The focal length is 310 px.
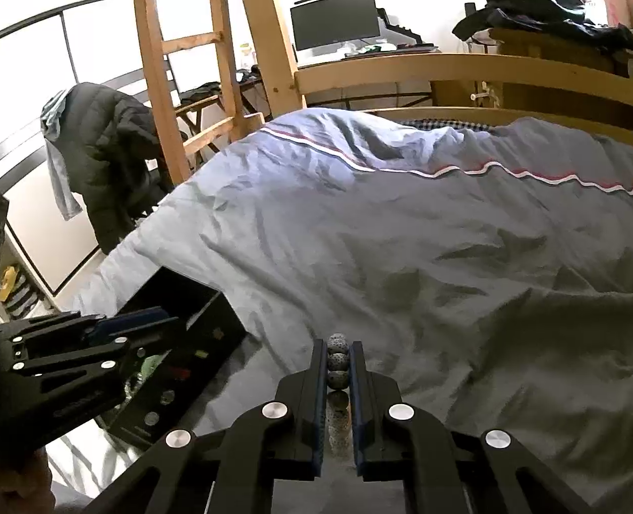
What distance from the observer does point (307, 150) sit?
525 millimetres

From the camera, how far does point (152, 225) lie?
1.502ft

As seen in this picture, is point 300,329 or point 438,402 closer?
point 438,402

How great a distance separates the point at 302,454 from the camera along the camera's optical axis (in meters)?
0.06

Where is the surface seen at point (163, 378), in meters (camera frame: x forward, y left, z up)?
(0.237, 0.137, -0.104)

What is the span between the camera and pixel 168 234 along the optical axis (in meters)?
0.44

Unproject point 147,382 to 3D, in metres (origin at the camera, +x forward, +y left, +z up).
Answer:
(0.222, 0.146, -0.103)

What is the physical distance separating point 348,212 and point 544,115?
23.62 inches

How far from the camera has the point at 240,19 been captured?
172.0cm

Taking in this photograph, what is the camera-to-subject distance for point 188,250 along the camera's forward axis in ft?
1.38

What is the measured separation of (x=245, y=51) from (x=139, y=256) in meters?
2.08

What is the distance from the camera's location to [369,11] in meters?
1.32

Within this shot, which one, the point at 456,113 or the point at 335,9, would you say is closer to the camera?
the point at 456,113

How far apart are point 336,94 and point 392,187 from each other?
1.69 meters

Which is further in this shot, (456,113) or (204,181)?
(456,113)

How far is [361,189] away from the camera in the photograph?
0.47m

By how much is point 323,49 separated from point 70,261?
83.73 inches
